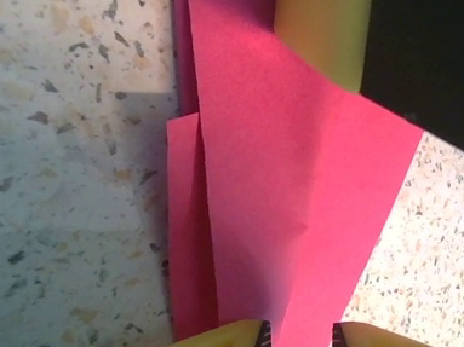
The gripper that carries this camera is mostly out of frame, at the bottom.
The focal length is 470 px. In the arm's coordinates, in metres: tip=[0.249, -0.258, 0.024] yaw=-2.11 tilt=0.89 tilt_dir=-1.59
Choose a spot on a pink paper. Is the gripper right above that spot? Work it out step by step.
Pink paper: at (192, 270)
Going straight down, the gripper lands at: (252, 321)
Error right in the image ~ -0.015 m
Error up in the image ~ 0.015 m
Image right, in the arm's axes = (cos(yaw), sin(yaw)) = (cos(-2.11), sin(-2.11)) = (-0.513, -0.858)
Image up, in the arm's axes = (-sin(yaw), cos(yaw)) = (0.858, -0.513)
Move = error right * image right + error up * image up = -0.015 * (-0.513, -0.858) + 0.015 * (0.858, -0.513) = (0.021, 0.005) m
New position = tip + move = (0.249, -0.258) + (0.021, 0.005) = (0.270, -0.253) m
Length of the move = sqrt(0.021**2 + 0.005**2) = 0.022 m
Lined up (within 0.02 m)? 0.022 >= 0.02, so no
